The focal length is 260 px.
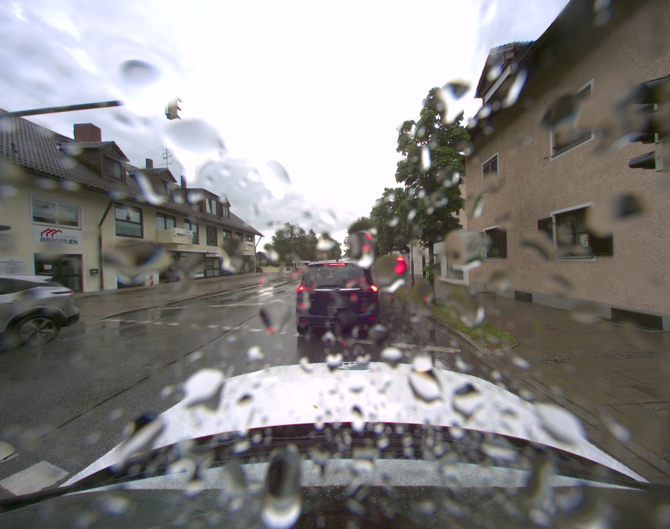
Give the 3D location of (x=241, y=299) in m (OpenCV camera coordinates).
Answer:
(-4.48, 1.68, 12.80)

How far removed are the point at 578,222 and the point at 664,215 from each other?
2.98 m

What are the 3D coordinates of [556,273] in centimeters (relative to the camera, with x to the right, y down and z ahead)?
(638, 27, 725)

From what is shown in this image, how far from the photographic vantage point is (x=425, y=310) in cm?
761

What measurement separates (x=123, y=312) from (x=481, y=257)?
15.0m

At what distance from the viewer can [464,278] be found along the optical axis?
1388cm

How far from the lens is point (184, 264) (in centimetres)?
2437

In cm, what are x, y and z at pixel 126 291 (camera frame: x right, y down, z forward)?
(-1269, 165, 1661)

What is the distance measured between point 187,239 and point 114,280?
6.41 meters

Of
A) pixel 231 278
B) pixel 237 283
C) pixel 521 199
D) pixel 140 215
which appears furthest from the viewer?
pixel 231 278

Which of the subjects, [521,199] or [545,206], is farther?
[521,199]

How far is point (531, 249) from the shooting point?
828 cm

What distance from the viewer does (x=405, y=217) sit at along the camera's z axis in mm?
9305

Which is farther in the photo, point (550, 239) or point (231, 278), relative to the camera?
point (231, 278)

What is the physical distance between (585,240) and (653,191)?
188cm

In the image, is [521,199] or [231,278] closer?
[521,199]

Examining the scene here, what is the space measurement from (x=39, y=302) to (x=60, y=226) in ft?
38.5

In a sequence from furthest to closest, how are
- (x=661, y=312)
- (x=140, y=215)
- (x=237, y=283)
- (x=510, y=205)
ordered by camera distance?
(x=237, y=283), (x=140, y=215), (x=510, y=205), (x=661, y=312)

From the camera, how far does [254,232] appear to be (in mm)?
38113

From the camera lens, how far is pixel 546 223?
24.7 ft

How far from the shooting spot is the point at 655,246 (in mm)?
4763

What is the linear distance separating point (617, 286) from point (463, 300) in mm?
4423

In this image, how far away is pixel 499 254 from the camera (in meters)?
10.1
